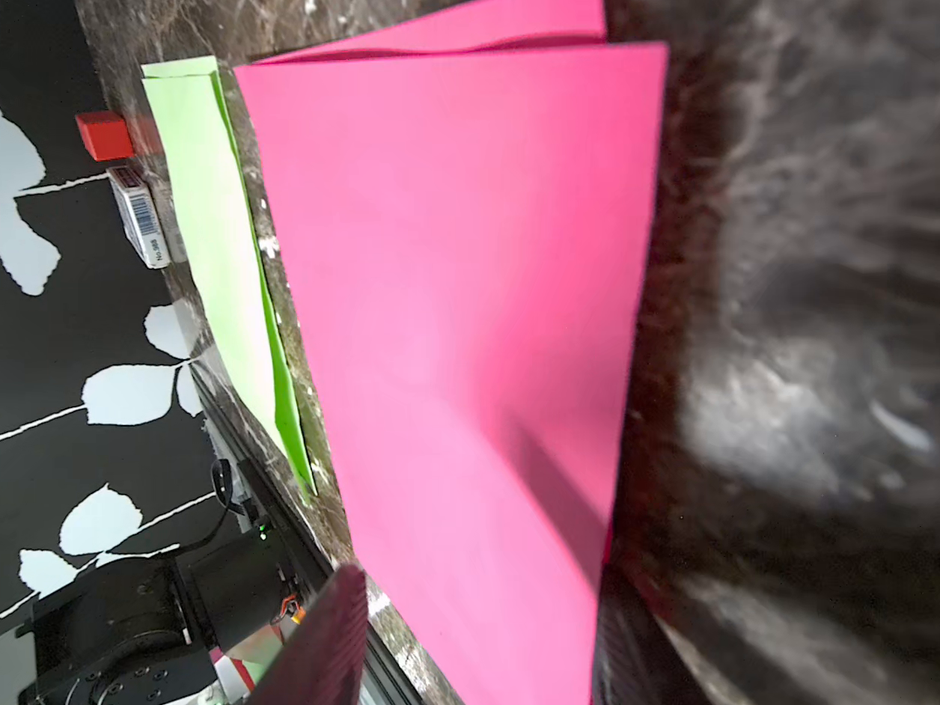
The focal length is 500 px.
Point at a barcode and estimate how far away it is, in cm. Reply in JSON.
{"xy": [143, 211], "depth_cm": 42.2}
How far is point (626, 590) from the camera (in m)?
0.083
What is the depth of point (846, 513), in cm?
6.2
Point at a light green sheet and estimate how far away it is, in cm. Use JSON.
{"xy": [182, 83], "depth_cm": 23.5}
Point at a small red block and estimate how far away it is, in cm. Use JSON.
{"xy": [102, 126], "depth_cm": 40.8}
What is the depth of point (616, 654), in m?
0.075
